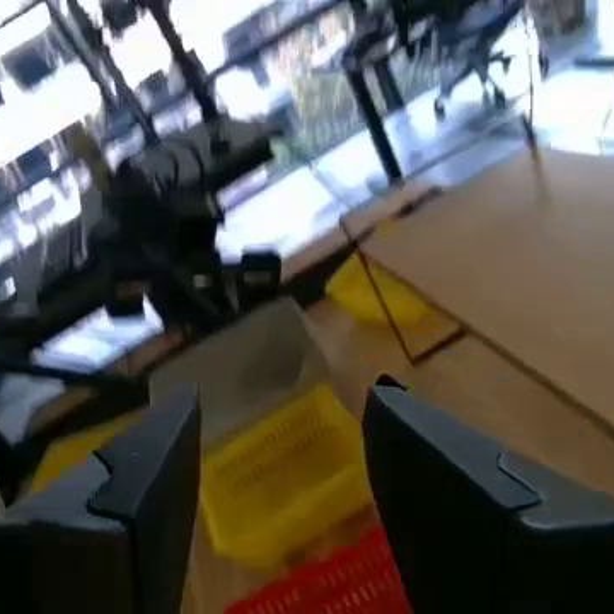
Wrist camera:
Prompt: Quick one: depth of the red basket seen at x=347, y=585 (millimeters)?
Response: roughly 393 mm

Prompt: Looking down from my wrist, is the red basket seen at x=347, y=585 off to my left?
Response: no

